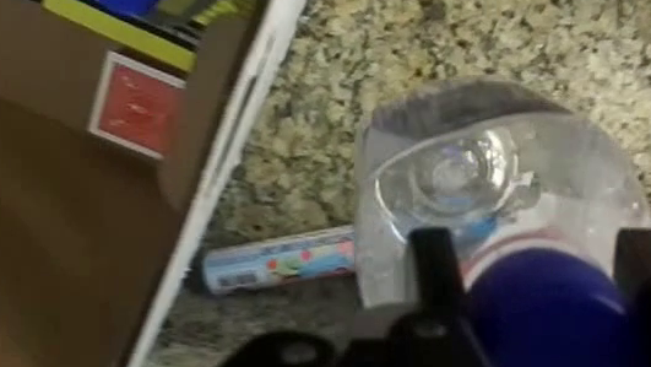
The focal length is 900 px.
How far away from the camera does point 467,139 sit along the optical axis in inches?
7.36

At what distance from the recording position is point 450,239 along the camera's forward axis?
0.160 m

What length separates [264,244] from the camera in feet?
2.189

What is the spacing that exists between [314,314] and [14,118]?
0.840ft

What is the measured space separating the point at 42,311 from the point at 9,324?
2.1 cm

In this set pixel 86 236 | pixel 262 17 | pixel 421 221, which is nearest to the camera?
pixel 421 221

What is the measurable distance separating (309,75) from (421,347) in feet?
1.663

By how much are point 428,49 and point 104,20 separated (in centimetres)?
20.7

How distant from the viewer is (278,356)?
0.386 ft

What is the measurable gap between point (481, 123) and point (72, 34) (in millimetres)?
480

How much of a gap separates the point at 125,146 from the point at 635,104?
0.353 meters

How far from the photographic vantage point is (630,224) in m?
0.184

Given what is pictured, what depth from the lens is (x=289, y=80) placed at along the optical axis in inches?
24.52

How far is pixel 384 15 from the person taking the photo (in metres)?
0.591

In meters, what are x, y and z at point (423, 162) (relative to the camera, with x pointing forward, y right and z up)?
(0.188, 0.021, 0.004)

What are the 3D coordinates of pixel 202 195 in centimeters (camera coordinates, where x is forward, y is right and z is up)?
(38.1, -5.1, -0.5)

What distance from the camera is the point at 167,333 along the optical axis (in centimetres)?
64.0

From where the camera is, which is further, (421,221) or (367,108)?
(367,108)

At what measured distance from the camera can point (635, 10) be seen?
56.8cm

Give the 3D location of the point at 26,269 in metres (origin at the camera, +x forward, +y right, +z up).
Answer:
(0.517, -0.168, -0.049)

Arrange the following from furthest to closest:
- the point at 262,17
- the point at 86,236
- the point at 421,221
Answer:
the point at 86,236
the point at 262,17
the point at 421,221

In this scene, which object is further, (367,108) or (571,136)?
(367,108)

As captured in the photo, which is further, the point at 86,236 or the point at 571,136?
the point at 86,236
